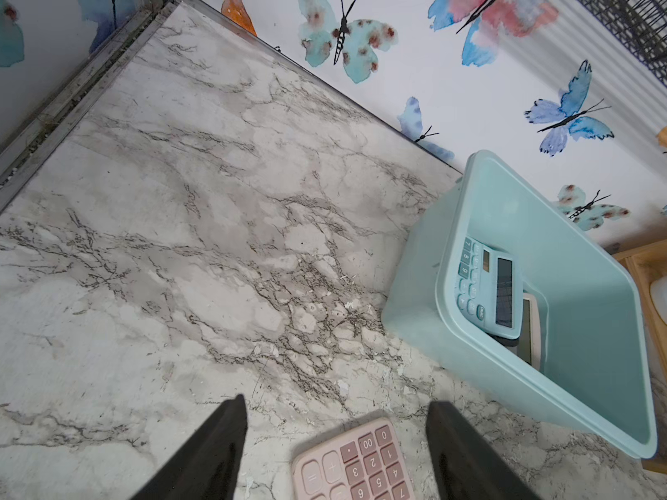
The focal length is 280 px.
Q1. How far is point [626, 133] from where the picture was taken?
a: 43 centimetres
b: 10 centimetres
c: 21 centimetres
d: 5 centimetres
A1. a

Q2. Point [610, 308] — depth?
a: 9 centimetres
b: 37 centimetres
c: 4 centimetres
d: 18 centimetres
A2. b

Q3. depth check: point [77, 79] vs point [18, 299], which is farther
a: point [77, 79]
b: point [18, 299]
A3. a

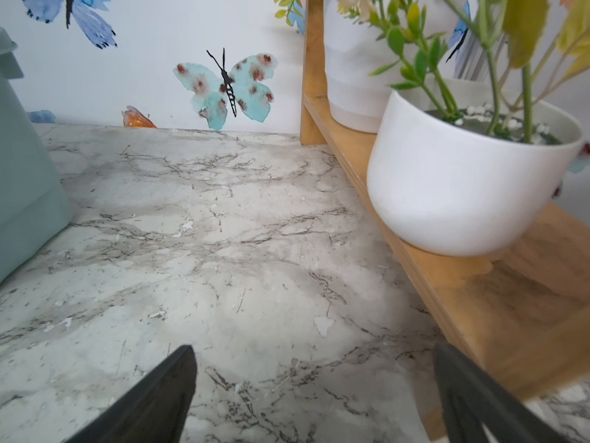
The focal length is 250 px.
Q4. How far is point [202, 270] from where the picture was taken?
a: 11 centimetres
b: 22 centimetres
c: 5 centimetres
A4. b

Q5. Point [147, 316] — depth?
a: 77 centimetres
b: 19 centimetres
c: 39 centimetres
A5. b

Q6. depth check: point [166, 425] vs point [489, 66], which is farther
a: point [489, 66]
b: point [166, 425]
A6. a

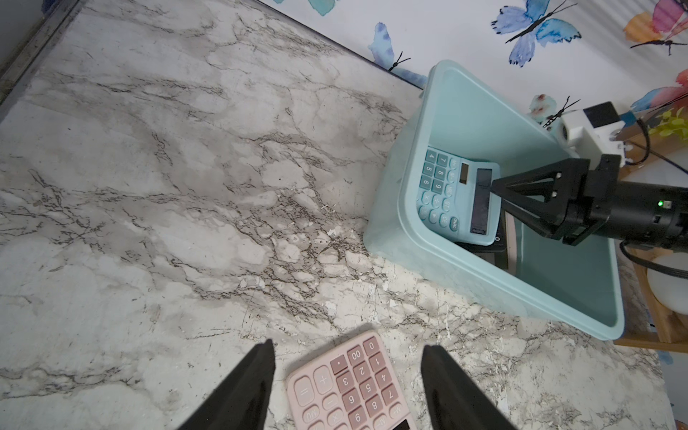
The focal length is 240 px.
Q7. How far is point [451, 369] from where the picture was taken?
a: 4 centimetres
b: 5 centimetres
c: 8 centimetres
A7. c

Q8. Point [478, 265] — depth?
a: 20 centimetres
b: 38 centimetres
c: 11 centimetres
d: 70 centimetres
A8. a

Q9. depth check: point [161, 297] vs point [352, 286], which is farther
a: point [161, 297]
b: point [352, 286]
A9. b

